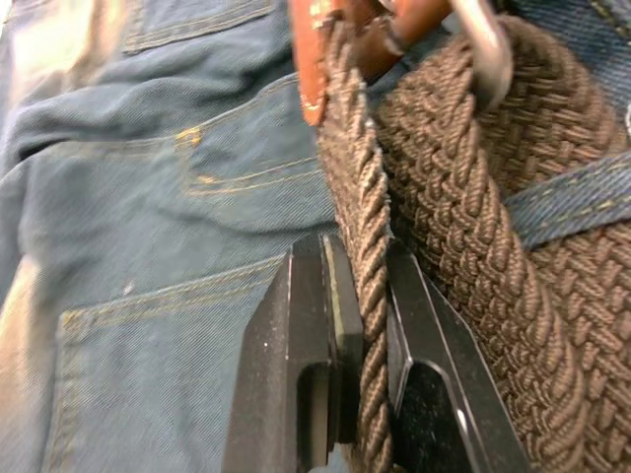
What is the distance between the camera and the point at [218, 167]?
Close to 18.9 centimeters.
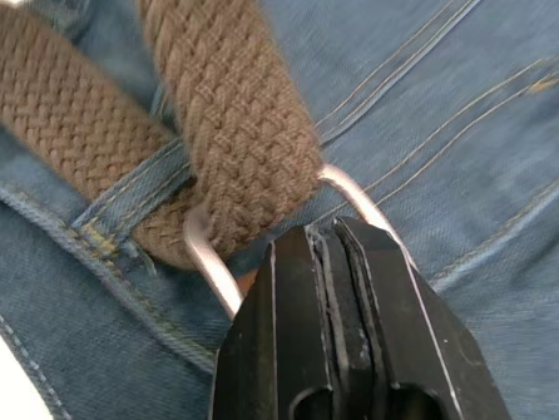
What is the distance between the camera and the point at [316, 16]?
Close to 23.4 centimeters.
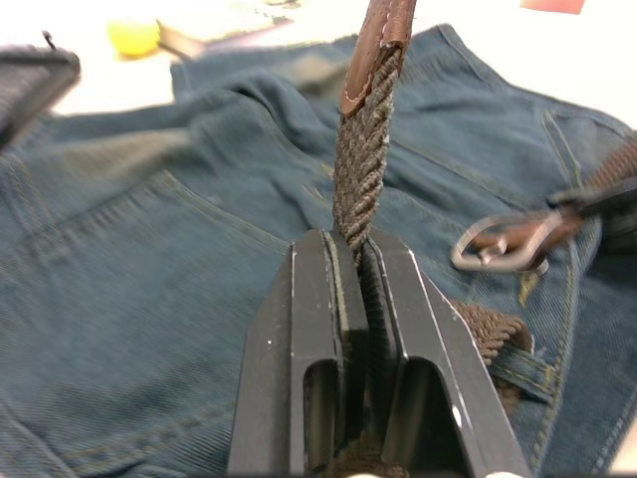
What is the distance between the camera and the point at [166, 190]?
Close to 25.2 centimeters.
